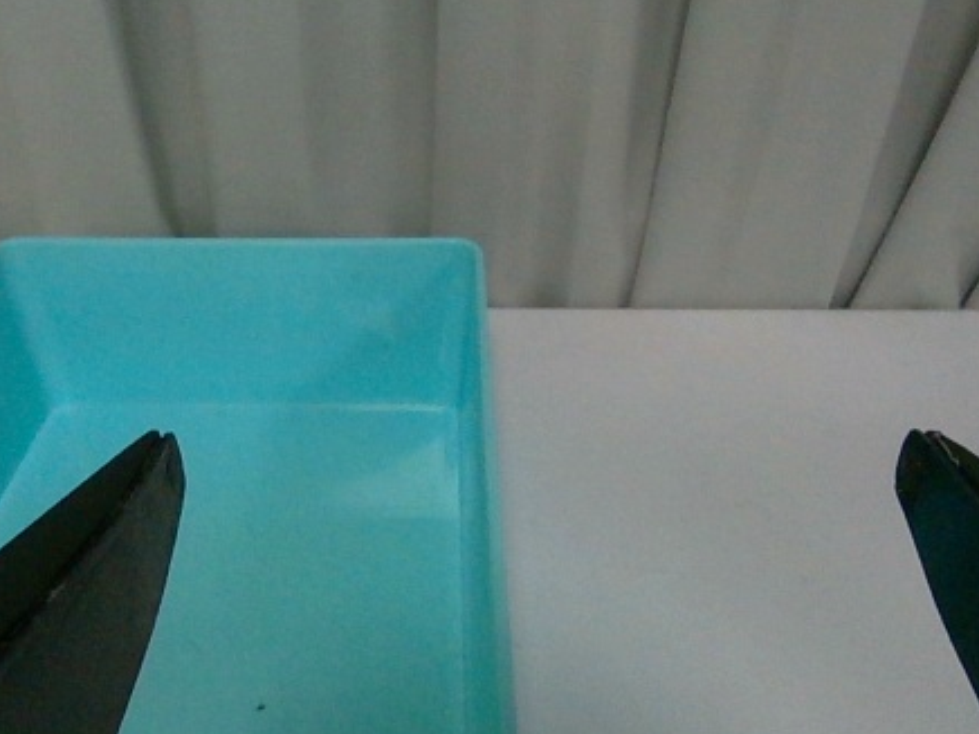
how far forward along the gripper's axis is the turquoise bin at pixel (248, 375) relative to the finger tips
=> 30.7 cm
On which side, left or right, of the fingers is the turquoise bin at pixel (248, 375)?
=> left
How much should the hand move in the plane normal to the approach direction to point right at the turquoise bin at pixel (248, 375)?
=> 11.5 cm left / 23.0 cm down
